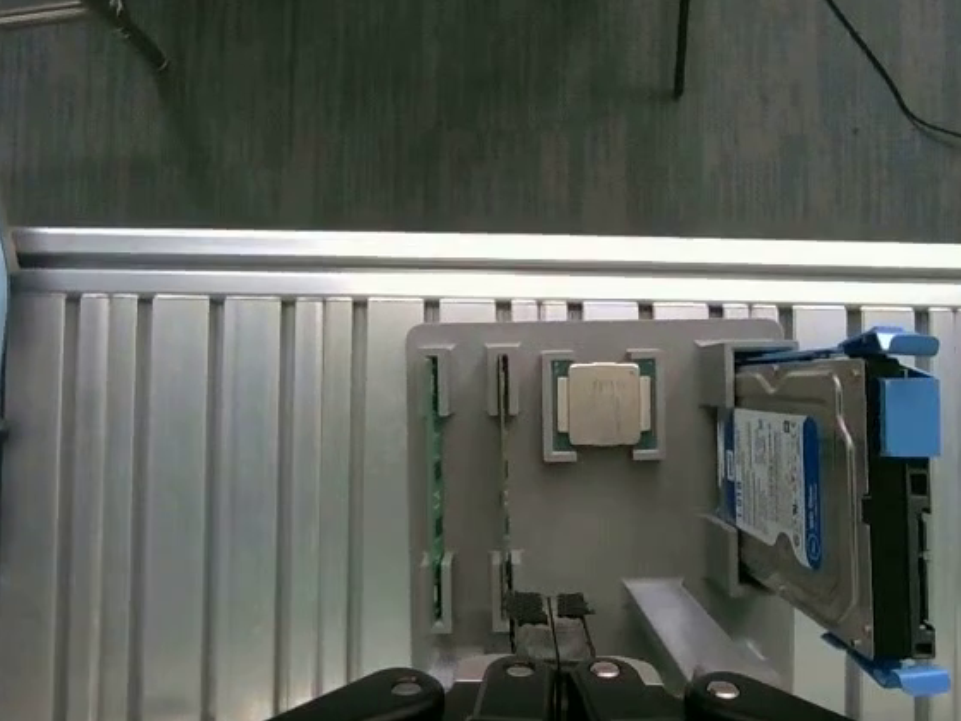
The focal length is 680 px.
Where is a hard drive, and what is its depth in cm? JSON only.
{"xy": [826, 508], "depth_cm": 24.8}
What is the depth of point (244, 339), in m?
0.37
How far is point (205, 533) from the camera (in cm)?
36.6
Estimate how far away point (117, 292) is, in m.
0.37
